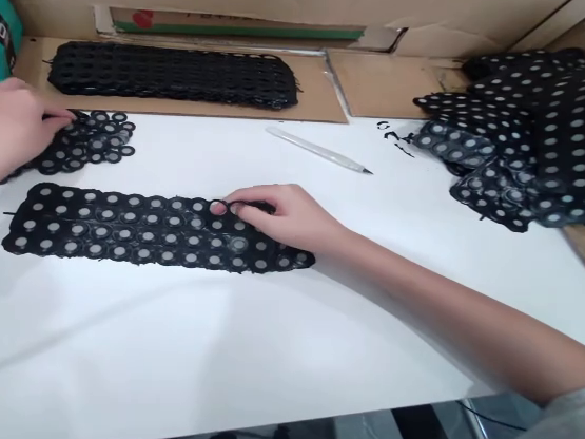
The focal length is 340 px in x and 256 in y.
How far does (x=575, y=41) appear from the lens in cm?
59.7

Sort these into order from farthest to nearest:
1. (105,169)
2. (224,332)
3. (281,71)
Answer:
(281,71), (105,169), (224,332)

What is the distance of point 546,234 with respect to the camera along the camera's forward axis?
490 mm

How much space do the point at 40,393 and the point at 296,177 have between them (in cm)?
34.6

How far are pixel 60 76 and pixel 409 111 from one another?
1.582ft

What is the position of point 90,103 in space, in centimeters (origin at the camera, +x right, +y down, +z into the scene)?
(-24.0, -18.6, 35.2)

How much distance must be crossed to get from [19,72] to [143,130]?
0.196 metres

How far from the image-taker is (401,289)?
0.321 m

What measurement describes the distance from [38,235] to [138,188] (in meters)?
0.113

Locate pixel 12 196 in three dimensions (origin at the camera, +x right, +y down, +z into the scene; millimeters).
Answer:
(-275, -28, 283)

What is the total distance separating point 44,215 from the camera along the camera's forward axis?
0.935ft

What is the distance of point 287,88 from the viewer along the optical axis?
436 millimetres

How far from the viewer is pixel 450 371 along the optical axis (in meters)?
0.360

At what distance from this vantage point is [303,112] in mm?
460

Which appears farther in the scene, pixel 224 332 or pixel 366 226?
pixel 366 226

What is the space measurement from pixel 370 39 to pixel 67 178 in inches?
22.43

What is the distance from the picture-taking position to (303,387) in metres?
0.306

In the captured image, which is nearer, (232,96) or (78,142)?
(78,142)

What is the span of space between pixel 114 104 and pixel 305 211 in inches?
11.39

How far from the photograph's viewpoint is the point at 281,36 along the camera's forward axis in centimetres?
51.5

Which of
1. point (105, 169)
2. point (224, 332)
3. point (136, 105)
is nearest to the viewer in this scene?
point (224, 332)

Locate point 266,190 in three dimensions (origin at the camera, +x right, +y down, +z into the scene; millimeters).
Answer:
(-24, -37, 322)
